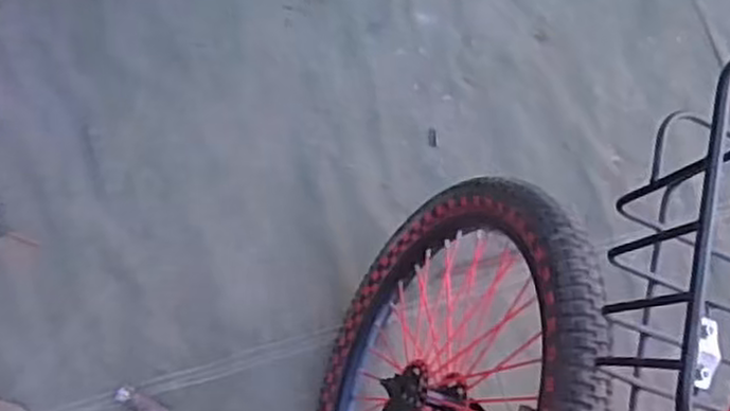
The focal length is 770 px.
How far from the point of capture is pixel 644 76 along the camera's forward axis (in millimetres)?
1165

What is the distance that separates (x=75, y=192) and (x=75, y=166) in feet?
0.117

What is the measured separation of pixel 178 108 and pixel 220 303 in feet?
0.913

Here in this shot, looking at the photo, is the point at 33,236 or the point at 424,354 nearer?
the point at 424,354

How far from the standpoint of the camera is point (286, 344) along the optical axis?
1.055m

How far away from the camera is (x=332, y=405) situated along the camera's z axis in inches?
39.71

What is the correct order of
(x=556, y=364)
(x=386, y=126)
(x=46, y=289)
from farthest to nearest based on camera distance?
(x=386, y=126), (x=46, y=289), (x=556, y=364)

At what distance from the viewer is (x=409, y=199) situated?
110.3 cm

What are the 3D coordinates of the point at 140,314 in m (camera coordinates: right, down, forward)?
(-0.305, 0.147, 1.033)

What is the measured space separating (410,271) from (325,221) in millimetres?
159

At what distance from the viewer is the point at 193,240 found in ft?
3.443

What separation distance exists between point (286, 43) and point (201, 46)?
0.120 meters

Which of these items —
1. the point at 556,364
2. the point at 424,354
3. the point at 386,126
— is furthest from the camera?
the point at 386,126

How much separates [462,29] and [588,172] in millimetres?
277

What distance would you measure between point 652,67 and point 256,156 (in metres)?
0.596

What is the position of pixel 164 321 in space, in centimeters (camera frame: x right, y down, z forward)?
(-27.2, 15.7, 103.3)

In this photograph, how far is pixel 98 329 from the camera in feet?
3.353

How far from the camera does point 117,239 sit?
1.036 m

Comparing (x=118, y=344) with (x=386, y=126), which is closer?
(x=118, y=344)

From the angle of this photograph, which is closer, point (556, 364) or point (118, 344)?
point (556, 364)

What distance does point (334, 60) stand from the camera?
1.112 m

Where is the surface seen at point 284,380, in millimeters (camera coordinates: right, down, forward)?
(-110, 239, 1047)

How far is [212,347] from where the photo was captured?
1.034m
